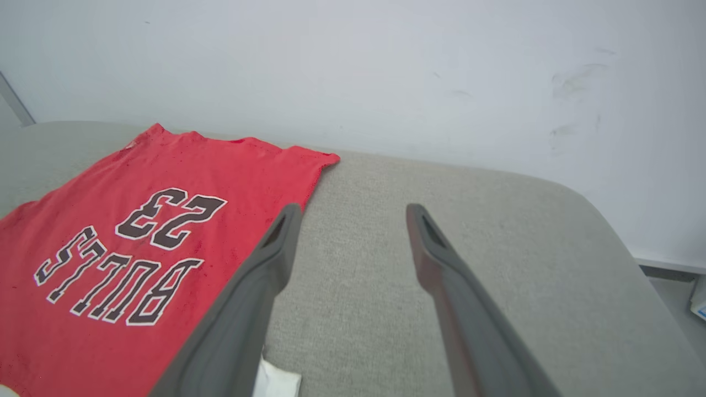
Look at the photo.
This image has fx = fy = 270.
<question>distance between the garment near column 137, row 165 and the spot at pixel column 444, row 290? Reply in plain English.</question>
<answer>The real-world distance between the garment near column 137, row 165 and the spot at pixel column 444, row 290 is approximately 45.6 cm.</answer>
<question>In this photo, does the garment near column 137, row 165 lie less than 90 cm from the point the shot was taken from?</question>
<answer>Yes.</answer>
<question>Tell me the distance from the camera to the spot at pixel column 519, row 39. Reply in plain English.</question>
<answer>In camera coordinates, the spot at pixel column 519, row 39 has a depth of 42.6 cm.</answer>
<question>I need the actual distance from the spot at pixel column 514, row 138 to the spot at pixel column 446, row 121, not the on-screen one. Reply in plain English.</question>
<answer>The direct distance between the spot at pixel column 514, row 138 and the spot at pixel column 446, row 121 works out to 13.7 cm.</answer>
<question>Camera distance of the spot at pixel column 446, row 121? Reply in plain English.</question>
<answer>The depth of the spot at pixel column 446, row 121 is 53.4 cm.</answer>
<question>Distance of the spot at pixel column 392, row 356 from the lens? Reply in plain English.</question>
<answer>As far as I can tell, the spot at pixel column 392, row 356 is 20.5 cm from the camera.</answer>
<question>From this vantage point, how far off is the spot at pixel column 204, row 278? Reply in plain English.</question>
<answer>In this image, the depth of the spot at pixel column 204, row 278 is roughly 24.5 cm.</answer>
<question>Identify the one closer to the camera: the spot at pixel column 208, row 59 or the spot at pixel column 444, row 290. Reply in plain English.</question>
<answer>Comparing the spot at pixel column 208, row 59 with the spot at pixel column 444, row 290, the nearer to the camera is the spot at pixel column 444, row 290.</answer>
